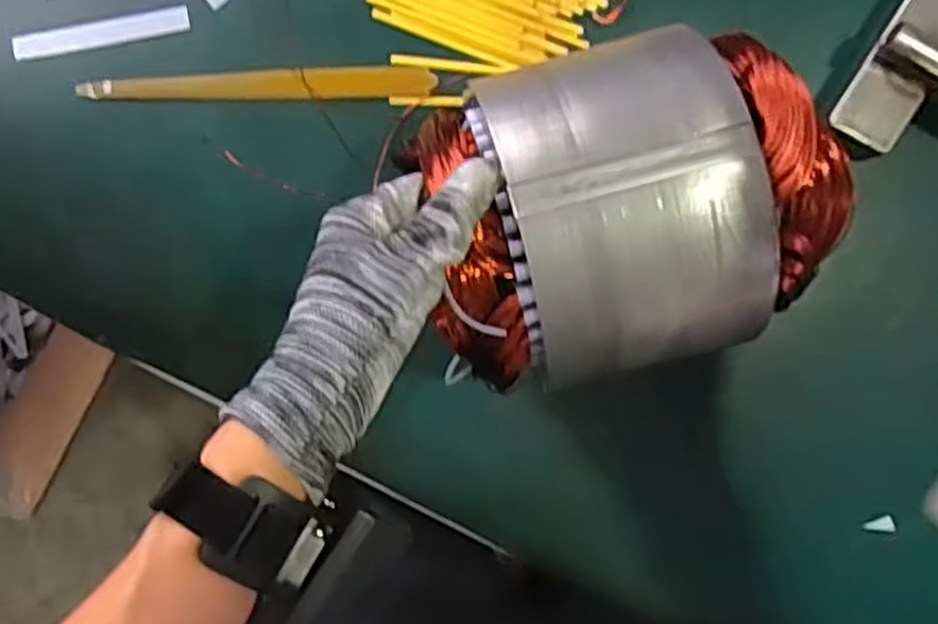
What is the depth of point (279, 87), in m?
0.49
